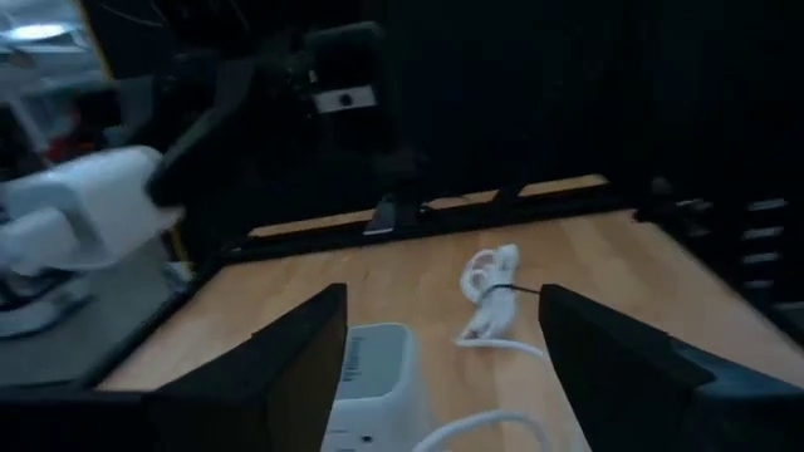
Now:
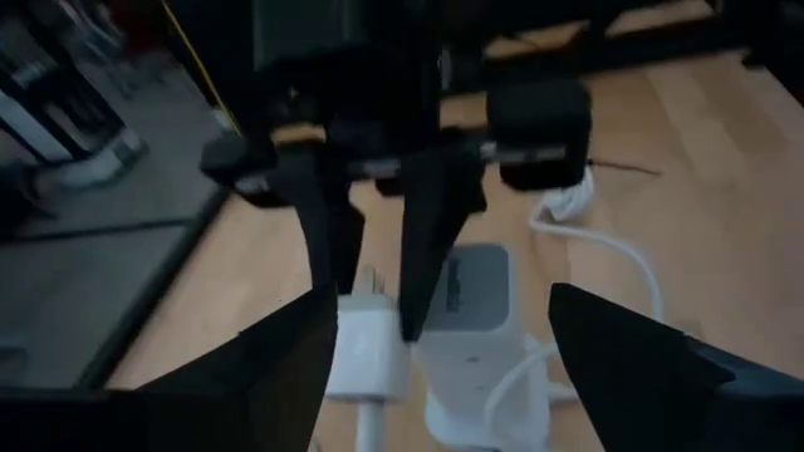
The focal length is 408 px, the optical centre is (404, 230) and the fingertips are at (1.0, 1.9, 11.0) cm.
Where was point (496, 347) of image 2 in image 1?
[391, 420]
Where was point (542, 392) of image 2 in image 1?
out of view
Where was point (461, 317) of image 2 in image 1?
[354, 385]
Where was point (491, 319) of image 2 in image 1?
[384, 386]
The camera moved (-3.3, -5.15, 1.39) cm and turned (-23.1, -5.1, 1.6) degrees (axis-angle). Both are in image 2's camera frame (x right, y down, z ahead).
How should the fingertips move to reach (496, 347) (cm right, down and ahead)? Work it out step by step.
In image 1: (391, 420)
Lens distortion: small
Without the rotation = (391, 420) rotated by (23.1, 5.1, -1.6) degrees = (430, 243)
Parallax in y = 243 - 347 = -104 px
Pixels from centre = 243 - 230 = 13 px
Depth = (focal length * move down - pixels from centre * move ahead) / parallax = (408 * (-5.15) - 13 * 1.39) / (-104) = (-2101.2 - 18.07) / (-104) = -2119.27 / (-104) = 20.4 cm
Right of the camera = (x - centre x) * depth / focal length = (496 - 404) * 20.4 / 408 = 4.6 cm
Down from the camera = (y - centre y) * depth / focal length = (347 - 230) * 20.4 / 408 = 5.8 cm
From the fingertips = (right, down, depth) - fingertips = (4.6, 5.8, 20.4) - (1.0, 1.9, 11.0) = (3.6, 3.9, 9.4) cm
Between the fingers? no
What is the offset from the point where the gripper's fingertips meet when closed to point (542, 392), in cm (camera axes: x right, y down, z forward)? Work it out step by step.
In image 1: out of view, so can't triangulate
Estimated depth ~ 28.0 cm
Right of the camera = (x - centre x) * depth / focal length = (542 - 404) * 28.0 / 408 = 9.5 cm
Down from the camera = (y - centre y) * depth / focal length = (392 - 230) * 28.0 / 408 = 11.1 cm
From the fingertips = (right, down, depth) - fingertips = (9.5, 11.1, 28.0) - (1.0, 1.9, 11.0) = (8.5, 9.2, 17.0) cm
Between the fingers? no
